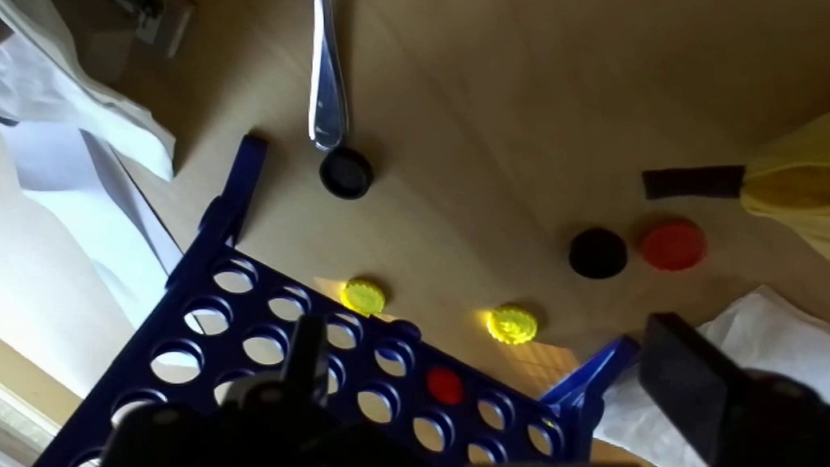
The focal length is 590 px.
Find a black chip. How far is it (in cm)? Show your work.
Location: (598, 252)
Opposite edges: (569, 253), (627, 253)
Size in the image = 627 - 569 = 58 px
Real size ~ 3.1 cm
Distance from the camera = focal length * real size / size in the image = 590 * 3.1 / 58 = 31.5 cm
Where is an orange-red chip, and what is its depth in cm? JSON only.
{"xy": [674, 244], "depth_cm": 31.4}
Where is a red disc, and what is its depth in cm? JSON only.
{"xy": [445, 386], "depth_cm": 35.3}
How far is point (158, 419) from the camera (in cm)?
10.5
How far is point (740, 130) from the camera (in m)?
0.27
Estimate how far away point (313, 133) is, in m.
0.34
